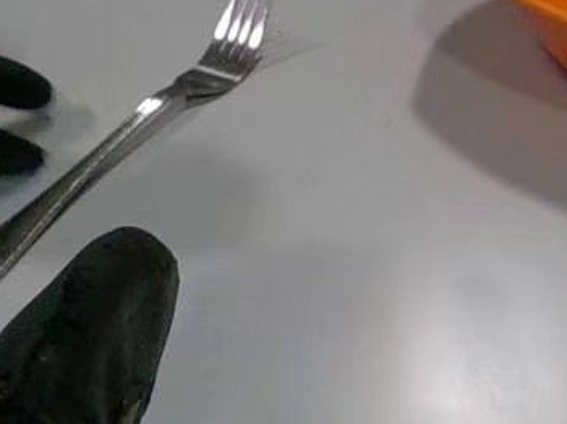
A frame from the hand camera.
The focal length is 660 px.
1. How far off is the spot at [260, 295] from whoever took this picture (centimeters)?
I'd estimate 20.7 cm.
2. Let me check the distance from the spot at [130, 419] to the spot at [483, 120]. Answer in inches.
Around 8.4 in.
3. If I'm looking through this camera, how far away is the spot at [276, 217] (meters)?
The spot at [276, 217] sits about 0.231 m away.
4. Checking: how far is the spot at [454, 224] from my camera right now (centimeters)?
That's 22.2 cm.
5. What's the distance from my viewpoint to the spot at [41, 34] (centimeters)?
I'd estimate 32.8 cm.
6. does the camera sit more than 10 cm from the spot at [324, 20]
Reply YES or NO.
YES
